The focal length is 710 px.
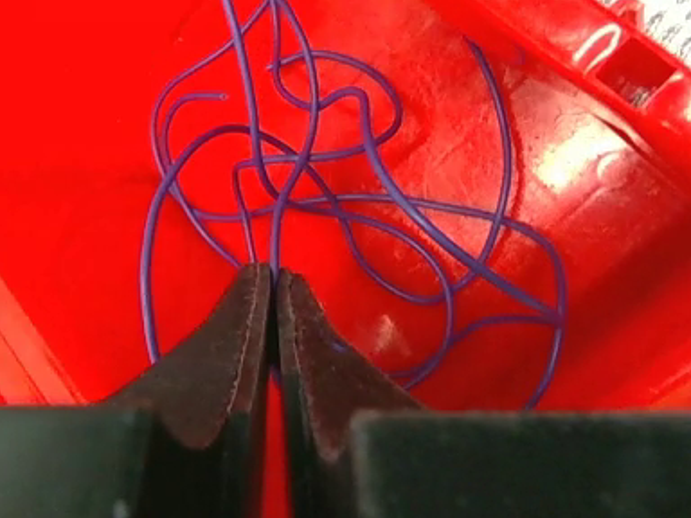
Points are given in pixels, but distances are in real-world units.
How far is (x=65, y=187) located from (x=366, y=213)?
8.1 cm

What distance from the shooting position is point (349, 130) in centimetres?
18.9

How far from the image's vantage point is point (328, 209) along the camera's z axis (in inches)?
7.58

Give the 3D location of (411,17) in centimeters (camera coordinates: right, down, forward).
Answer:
(1.7, -6.2, 17.8)

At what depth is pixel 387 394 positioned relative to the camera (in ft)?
0.277

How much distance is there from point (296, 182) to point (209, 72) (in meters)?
0.043

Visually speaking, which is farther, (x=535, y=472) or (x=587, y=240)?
(x=587, y=240)

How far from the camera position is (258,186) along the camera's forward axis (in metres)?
0.201

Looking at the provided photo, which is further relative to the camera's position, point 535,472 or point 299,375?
point 299,375

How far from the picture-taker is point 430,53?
0.581 ft

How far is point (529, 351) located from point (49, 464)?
0.515 ft

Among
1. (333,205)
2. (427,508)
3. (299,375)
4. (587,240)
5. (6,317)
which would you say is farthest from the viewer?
(333,205)

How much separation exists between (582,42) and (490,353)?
4.00 inches

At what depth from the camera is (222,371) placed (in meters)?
0.089

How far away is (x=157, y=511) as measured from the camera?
0.120ft

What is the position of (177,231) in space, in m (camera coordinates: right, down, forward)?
(-0.050, -0.008, 0.205)

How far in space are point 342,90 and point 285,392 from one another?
0.392ft

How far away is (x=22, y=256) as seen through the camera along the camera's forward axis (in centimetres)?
15.0

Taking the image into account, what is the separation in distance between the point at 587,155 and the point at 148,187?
0.123m

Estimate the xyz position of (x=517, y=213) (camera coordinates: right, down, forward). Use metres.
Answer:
(0.041, -0.011, 0.175)

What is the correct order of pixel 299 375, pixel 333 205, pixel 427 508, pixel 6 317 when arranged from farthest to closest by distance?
pixel 333 205 → pixel 6 317 → pixel 299 375 → pixel 427 508

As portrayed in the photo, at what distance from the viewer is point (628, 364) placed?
0.455 feet

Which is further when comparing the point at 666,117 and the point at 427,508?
the point at 666,117
